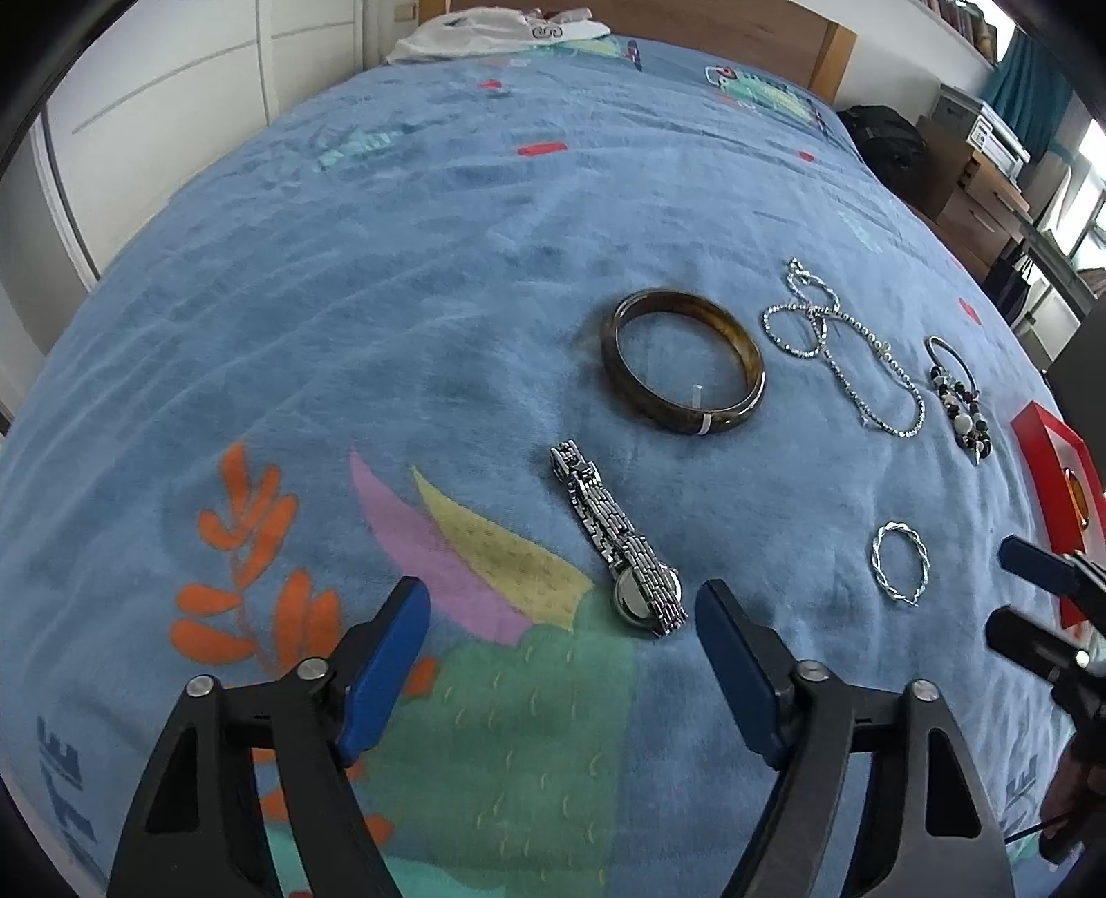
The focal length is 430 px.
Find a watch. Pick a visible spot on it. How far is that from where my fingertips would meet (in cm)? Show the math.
Where the fingertips would meet: at (561, 582), depth ~ 13.1 cm
Watch: at (618, 546), depth ~ 13.7 cm
Ahead = object depth - fingertip depth = 13.7 - 13.1 = 0.6 cm
Right of the fingertips ~ 1.9 cm
Down from the fingertips ~ -1.0 cm
Straight-line distance = sqrt(ahead**2 + right**2 + down**2) = sqrt(0.6**2 + 1.9**2 + (-1.0)**2) = 2.2 cm
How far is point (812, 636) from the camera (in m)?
0.13
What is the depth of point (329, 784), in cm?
4.4
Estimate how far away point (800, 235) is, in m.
0.27
